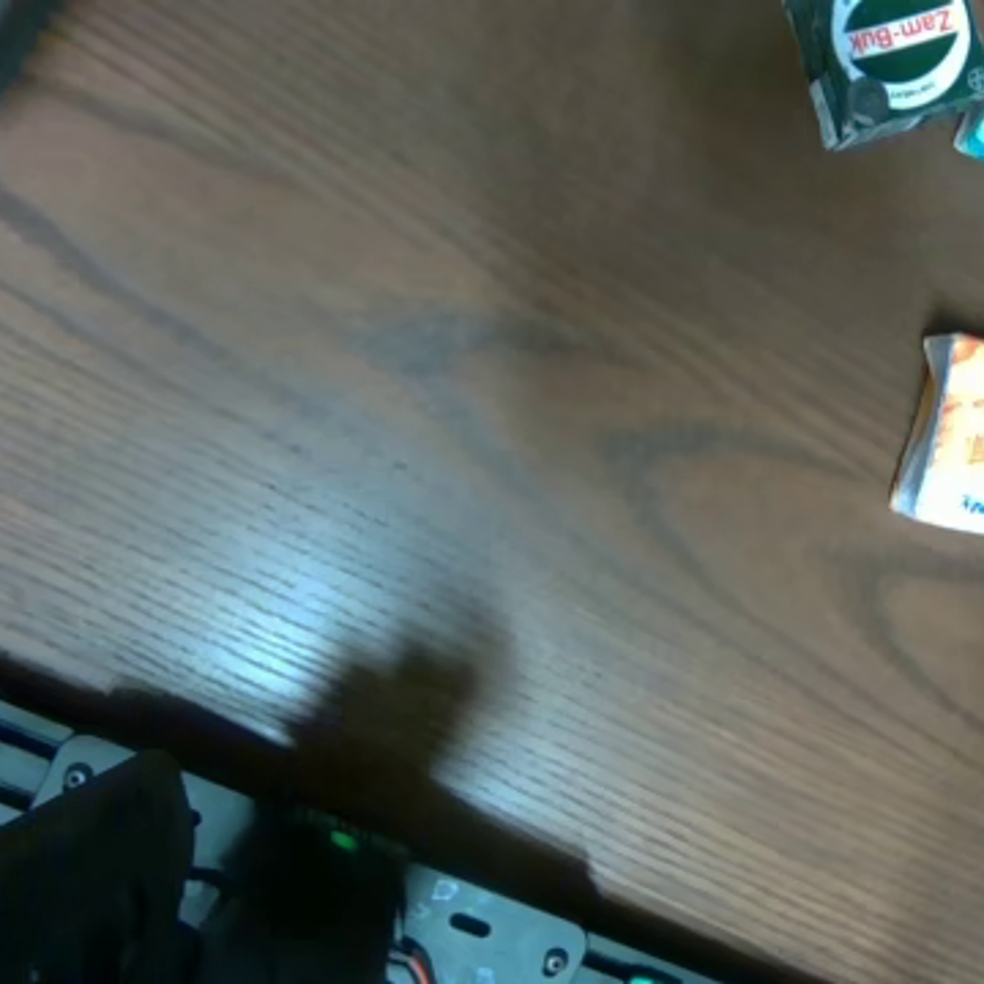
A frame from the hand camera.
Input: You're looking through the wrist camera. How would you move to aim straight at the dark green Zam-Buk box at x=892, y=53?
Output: I'd say 105 millimetres right and 75 millimetres up.
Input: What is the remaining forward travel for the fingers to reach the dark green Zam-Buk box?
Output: Around 296 millimetres to go.
